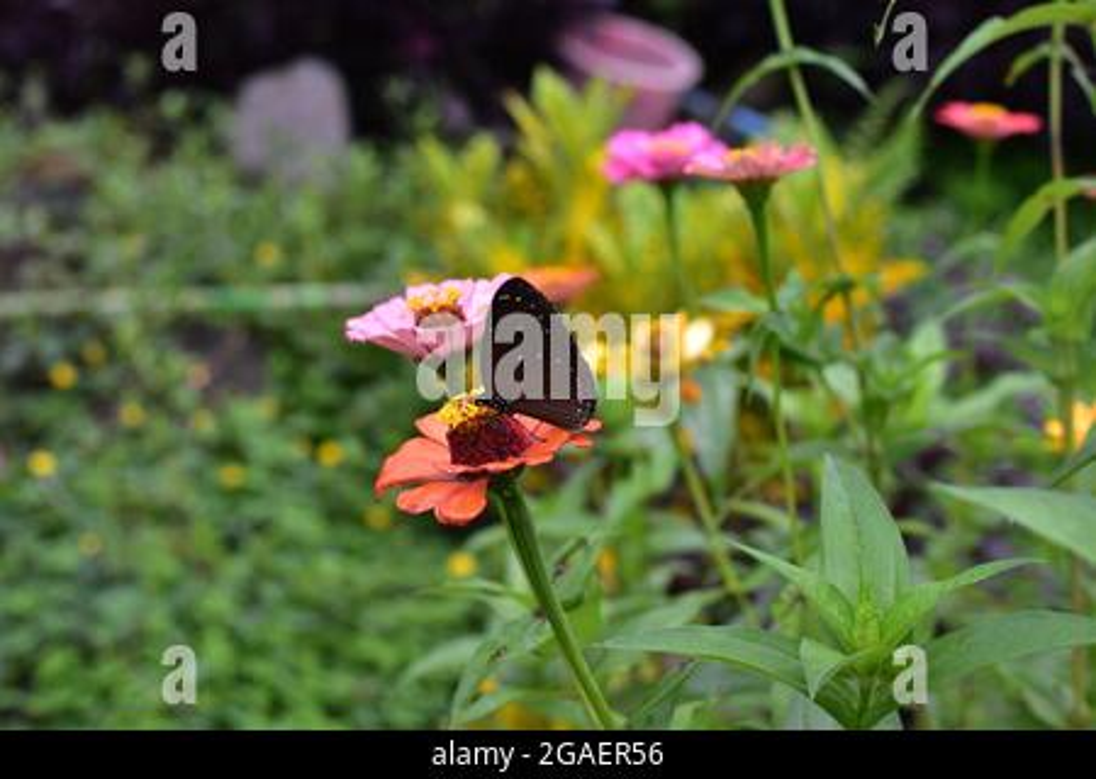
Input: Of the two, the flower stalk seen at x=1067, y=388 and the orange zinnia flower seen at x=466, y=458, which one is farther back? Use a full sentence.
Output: Of the flower stalk seen at x=1067, y=388 and the orange zinnia flower seen at x=466, y=458, the more distant from the viewpoint is the flower stalk.
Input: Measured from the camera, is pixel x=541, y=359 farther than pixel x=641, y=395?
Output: no
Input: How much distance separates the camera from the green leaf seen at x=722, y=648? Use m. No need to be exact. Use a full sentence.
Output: Seen from the camera, the green leaf seen at x=722, y=648 lies at a depth of 0.70 metres.
